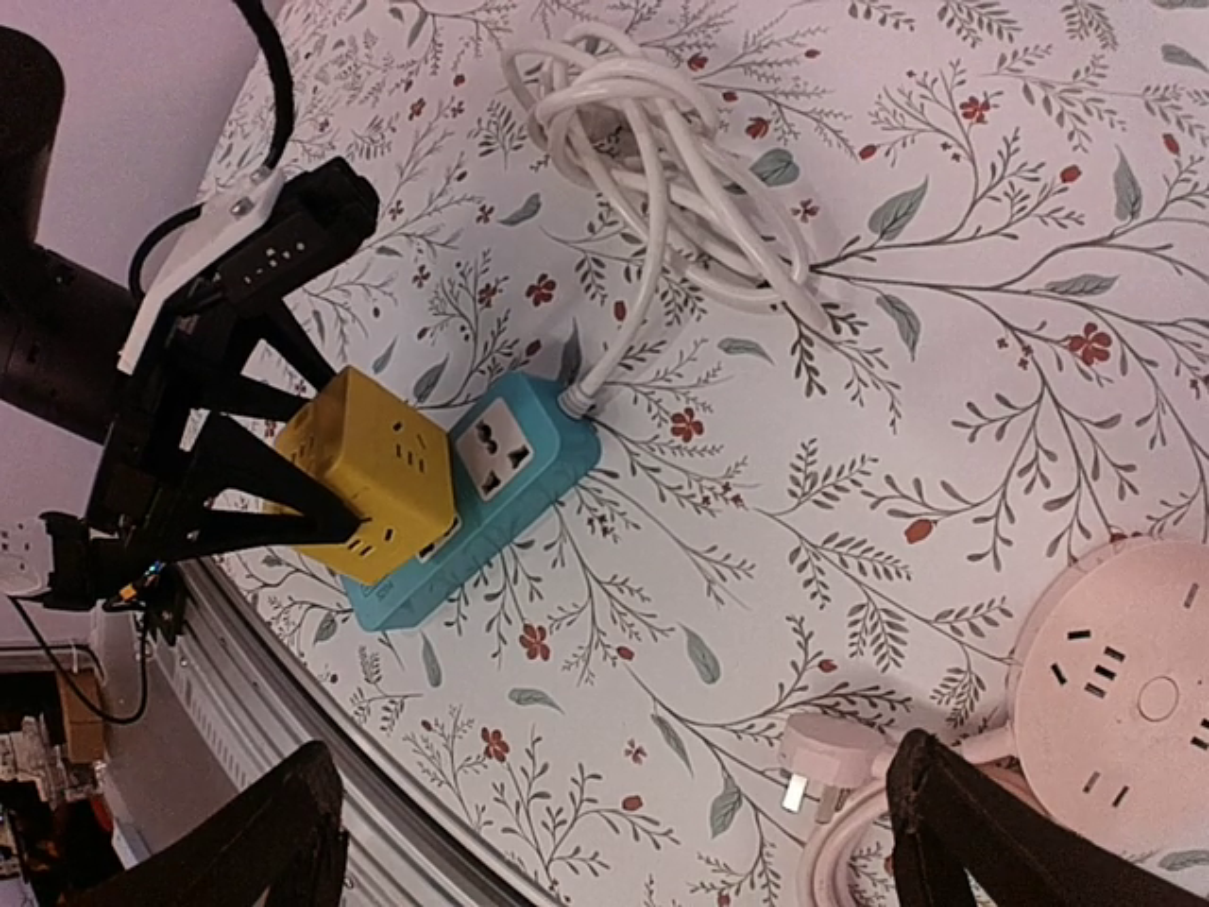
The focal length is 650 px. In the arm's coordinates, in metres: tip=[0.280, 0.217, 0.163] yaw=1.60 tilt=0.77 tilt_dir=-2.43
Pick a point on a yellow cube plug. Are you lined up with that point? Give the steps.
Yellow cube plug: at (354, 439)
Where the gripper would land if it went straight down: (828, 637)
Offset right in the image ~ -0.146 m
Offset up in the image ~ 0.077 m
Image right, in the arm's axes = (cos(yaw), sin(yaw)) = (cos(1.60), sin(1.60)) = (-0.029, 1.000)
Image up, in the arm's axes = (-sin(yaw), cos(yaw)) = (-1.000, -0.029)
Move = offset right * image right + offset up * image up = -0.146 * (-0.029, 1.000) + 0.077 * (-1.000, -0.029) = (-0.073, -0.148) m
Goal = tip + move = (0.280, 0.217) + (-0.073, -0.148) = (0.207, 0.069) m
Length of the move = sqrt((-0.073)**2 + (-0.148)**2) = 0.165 m
Lined up (within 0.02 m)? 0.165 >= 0.02, so no
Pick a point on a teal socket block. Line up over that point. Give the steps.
Teal socket block: at (522, 452)
Where the gripper would land if it went straight down: (828, 637)
Offset right in the image ~ -0.117 m
Offset up in the image ~ 0.076 m
Image right, in the arm's axes = (cos(yaw), sin(yaw)) = (cos(1.60), sin(1.60)) = (-0.029, 1.000)
Image up, in the arm's axes = (-sin(yaw), cos(yaw)) = (-1.000, -0.029)
Move = offset right * image right + offset up * image up = -0.117 * (-0.029, 1.000) + 0.076 * (-1.000, -0.029) = (-0.073, -0.119) m
Goal = tip + move = (0.280, 0.217) + (-0.073, -0.119) = (0.207, 0.098) m
Length of the move = sqrt((-0.073)**2 + (-0.119)**2) = 0.140 m
Lined up already (within 0.02 m)? 0.140 >= 0.02, so no
